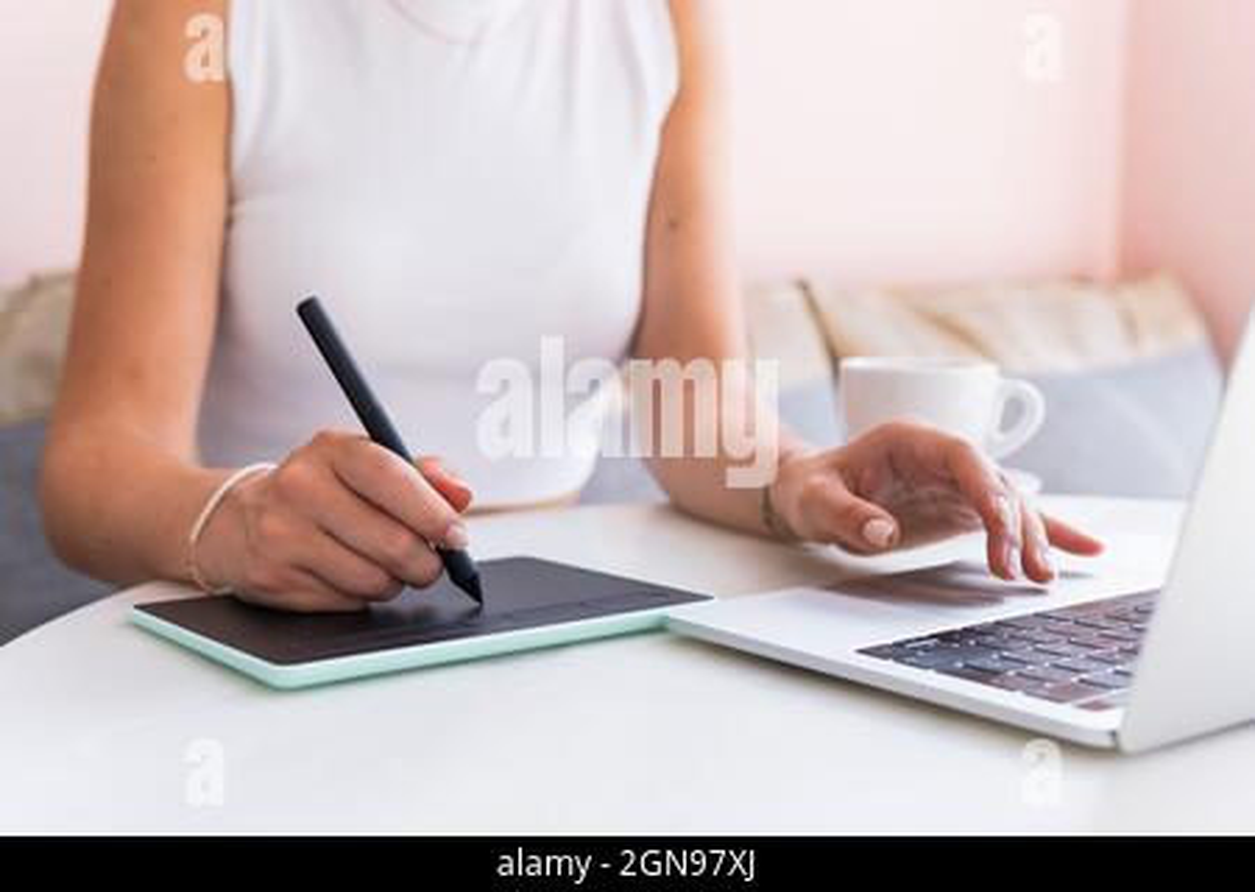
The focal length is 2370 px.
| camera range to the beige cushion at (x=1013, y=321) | 83.8 inches |
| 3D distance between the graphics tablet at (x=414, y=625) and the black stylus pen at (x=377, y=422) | 3.4 inches |
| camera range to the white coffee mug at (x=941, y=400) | 47.5 inches |
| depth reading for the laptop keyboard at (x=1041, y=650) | 34.3 inches |
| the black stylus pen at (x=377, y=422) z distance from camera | 37.3 inches |
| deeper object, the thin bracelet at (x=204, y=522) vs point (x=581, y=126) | Point (x=581, y=126) |
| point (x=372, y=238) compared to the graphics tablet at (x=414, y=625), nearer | The graphics tablet at (x=414, y=625) |
